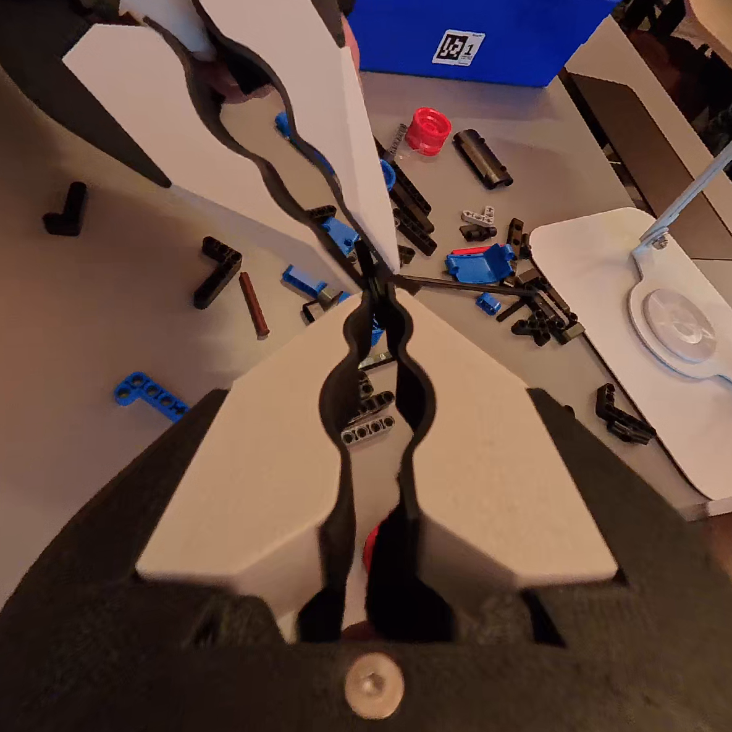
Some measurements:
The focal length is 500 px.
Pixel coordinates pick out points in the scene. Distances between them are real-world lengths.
Between point (60,214) and point (104,243), the distance is 0.9 inches.
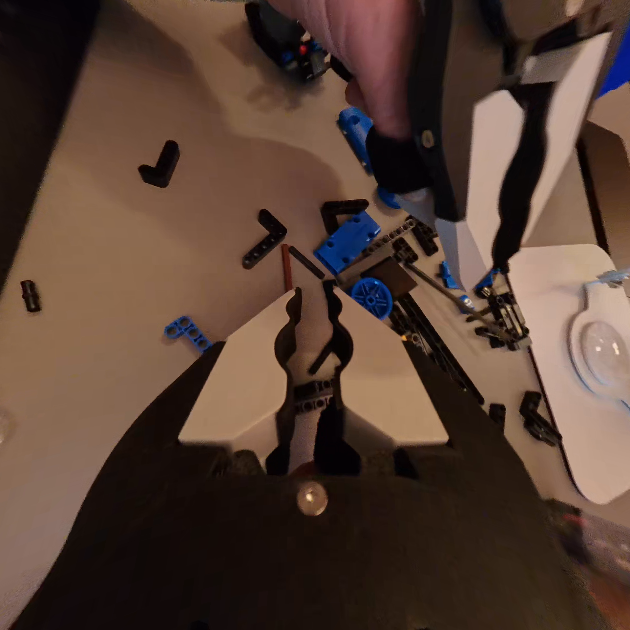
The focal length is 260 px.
Between point (325,172) and point (565,136), the distance is 5.7 inches.
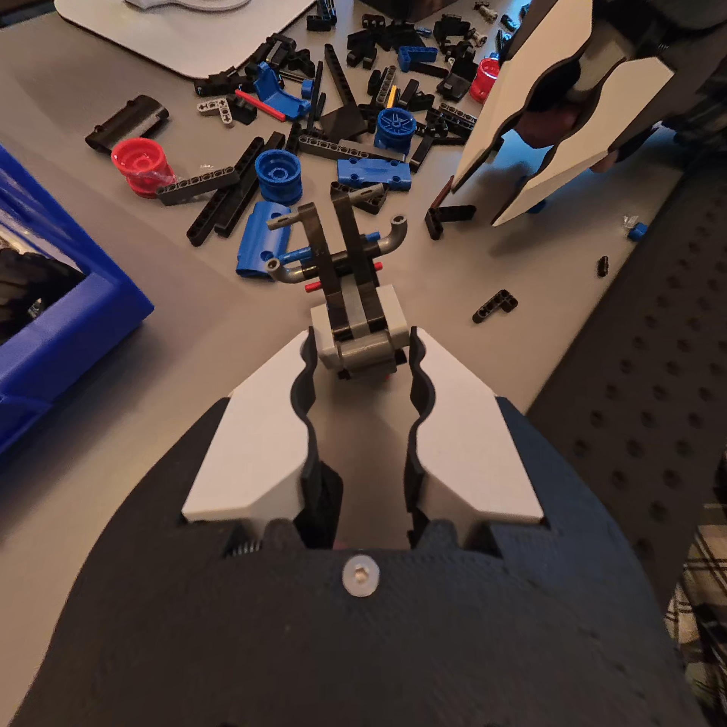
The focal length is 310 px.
Between point (642,611) and point (86,110), the distance is 15.2 inches.
